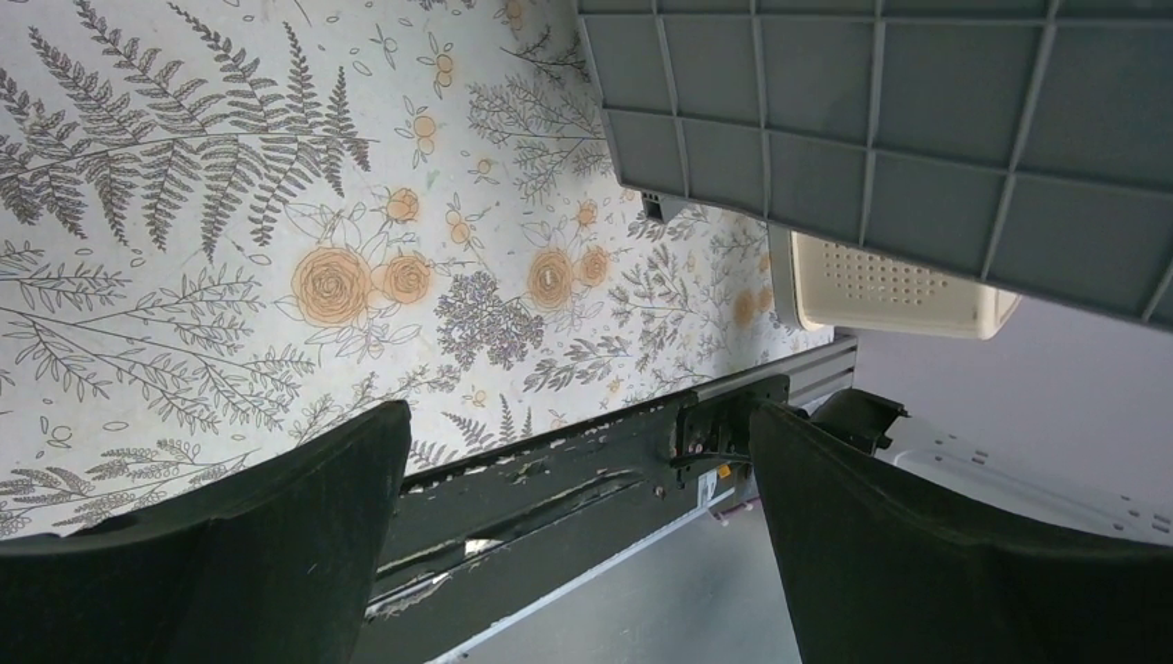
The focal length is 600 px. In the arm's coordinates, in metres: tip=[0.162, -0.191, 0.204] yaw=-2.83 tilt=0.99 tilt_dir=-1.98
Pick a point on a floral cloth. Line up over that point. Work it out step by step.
Floral cloth: pixel (328, 228)
Where the gripper would land: (292, 321)
Error right in the picture: about 0.020 m
Error up in the picture: about 0.044 m
Picture right, in the arm's axes = (cos(yaw), sin(yaw)) = (cos(-2.83), sin(-2.83)) = (-0.952, -0.307)
Picture up, in the arm's axes = (-sin(yaw), cos(yaw)) = (0.307, -0.952)
Move = error right * picture right + error up * picture up = 0.020 * (-0.952, -0.307) + 0.044 * (0.307, -0.952) = (-0.006, -0.048) m
Goal = tip + move = (0.162, -0.191) + (-0.006, -0.048) = (0.156, -0.239) m
Distance to move = sqrt((-0.006)^2 + (-0.048)^2) = 0.048 m
Already lined up (within 0.02 m)? 0.048 >= 0.02, so no
